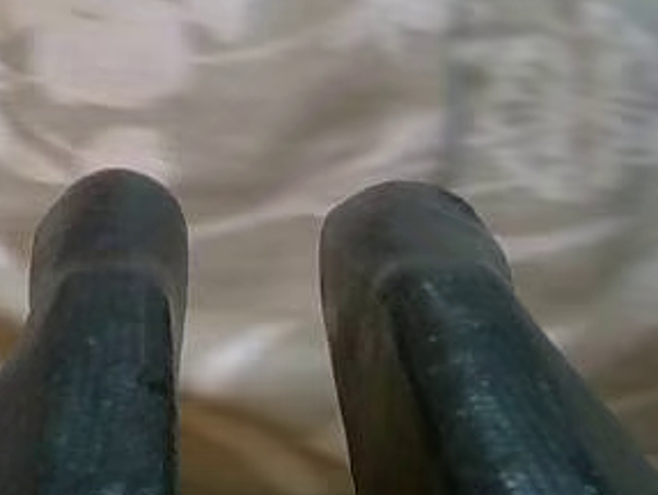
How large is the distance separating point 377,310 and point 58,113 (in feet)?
0.783

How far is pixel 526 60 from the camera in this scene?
0.296m

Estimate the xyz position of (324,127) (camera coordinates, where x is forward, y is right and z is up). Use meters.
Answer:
(0.290, -0.002, 0.038)

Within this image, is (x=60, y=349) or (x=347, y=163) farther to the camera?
(x=347, y=163)

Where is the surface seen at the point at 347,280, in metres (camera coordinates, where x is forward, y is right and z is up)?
(0.086, 0.001, -0.003)

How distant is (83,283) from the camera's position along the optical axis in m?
0.072

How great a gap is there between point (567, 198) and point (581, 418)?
234 millimetres

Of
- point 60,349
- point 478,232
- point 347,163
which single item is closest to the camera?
point 60,349

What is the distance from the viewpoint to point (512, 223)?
0.955ft

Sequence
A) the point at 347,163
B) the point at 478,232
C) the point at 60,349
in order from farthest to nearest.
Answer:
the point at 347,163 → the point at 478,232 → the point at 60,349

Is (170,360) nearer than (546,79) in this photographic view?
Yes

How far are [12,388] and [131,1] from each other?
25.3 cm

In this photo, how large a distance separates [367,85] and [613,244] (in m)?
0.087

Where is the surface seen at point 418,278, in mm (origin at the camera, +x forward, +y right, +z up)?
(74, 7, -2)

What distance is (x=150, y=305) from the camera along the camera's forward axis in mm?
71

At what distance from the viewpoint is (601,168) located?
0.957 ft

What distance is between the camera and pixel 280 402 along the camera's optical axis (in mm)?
285

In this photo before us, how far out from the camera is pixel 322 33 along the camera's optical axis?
29.4 centimetres

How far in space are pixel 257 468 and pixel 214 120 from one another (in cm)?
11.2

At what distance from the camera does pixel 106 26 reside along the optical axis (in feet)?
0.966

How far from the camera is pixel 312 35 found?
0.294 metres

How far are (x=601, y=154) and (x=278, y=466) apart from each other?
5.46 inches

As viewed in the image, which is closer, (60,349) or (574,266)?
(60,349)
